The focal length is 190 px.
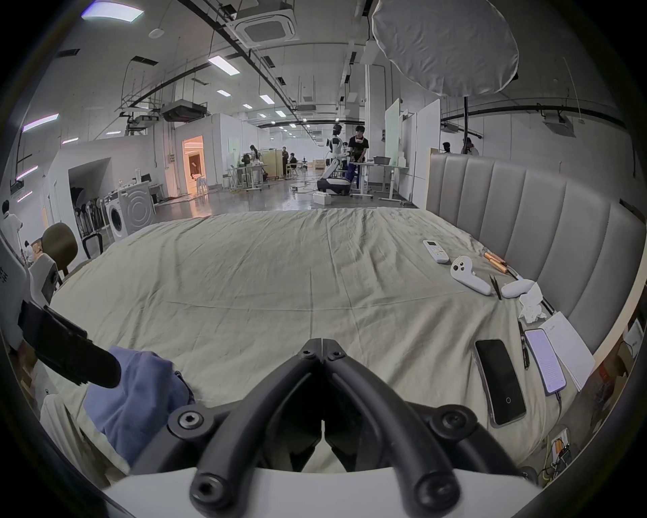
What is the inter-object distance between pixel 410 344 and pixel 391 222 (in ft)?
2.080

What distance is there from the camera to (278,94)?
5.475m

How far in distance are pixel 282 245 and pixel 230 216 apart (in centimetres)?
55.0

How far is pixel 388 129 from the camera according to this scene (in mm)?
3549

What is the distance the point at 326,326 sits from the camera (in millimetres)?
317

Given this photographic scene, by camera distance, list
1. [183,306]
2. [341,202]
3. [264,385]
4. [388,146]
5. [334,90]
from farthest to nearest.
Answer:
[334,90]
[388,146]
[341,202]
[183,306]
[264,385]

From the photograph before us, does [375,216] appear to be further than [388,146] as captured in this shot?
No

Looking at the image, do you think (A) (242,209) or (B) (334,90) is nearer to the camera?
(A) (242,209)

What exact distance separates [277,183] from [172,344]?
6491 millimetres

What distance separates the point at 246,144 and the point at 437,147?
6.838m

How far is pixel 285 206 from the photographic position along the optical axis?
133.36 inches

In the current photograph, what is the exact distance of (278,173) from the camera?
6.504m

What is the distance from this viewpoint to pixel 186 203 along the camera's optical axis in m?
4.576

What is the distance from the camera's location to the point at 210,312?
0.333 meters

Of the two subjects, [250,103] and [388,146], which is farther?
[250,103]

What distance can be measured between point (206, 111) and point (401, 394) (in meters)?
8.677

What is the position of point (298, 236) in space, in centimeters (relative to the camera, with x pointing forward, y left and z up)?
(66.7, 9.0, 7.9)

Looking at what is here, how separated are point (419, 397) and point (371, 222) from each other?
71.9cm

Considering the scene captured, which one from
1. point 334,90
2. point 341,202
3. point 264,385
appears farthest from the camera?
point 334,90

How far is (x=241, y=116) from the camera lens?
5859 millimetres

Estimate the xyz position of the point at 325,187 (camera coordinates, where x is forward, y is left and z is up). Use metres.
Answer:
(3.841, -0.029, 1.501)

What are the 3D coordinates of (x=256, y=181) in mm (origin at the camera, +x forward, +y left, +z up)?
(5837, 2246, 2588)

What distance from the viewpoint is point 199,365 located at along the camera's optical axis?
22.7cm
